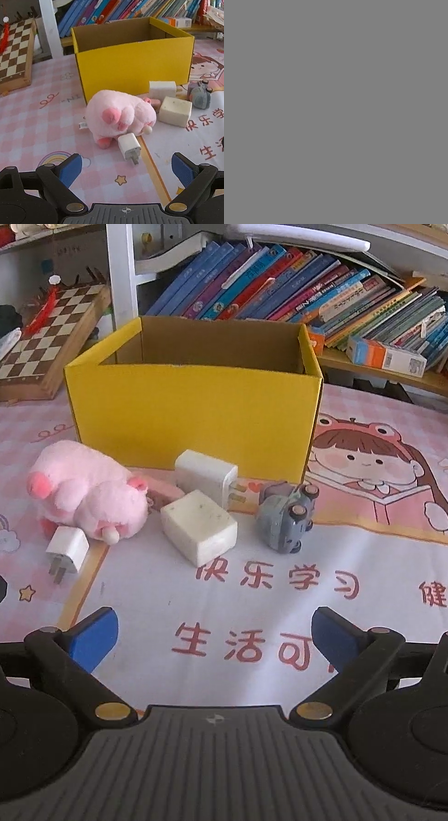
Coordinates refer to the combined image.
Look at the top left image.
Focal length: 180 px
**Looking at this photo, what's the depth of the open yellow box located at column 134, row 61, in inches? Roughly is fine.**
12 inches

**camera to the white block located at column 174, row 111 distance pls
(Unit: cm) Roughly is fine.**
29 centimetres

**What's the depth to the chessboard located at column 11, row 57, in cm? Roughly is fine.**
41 centimetres

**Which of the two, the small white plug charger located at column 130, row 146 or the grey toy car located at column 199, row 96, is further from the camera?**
The grey toy car

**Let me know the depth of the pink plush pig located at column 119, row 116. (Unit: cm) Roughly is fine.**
23 centimetres

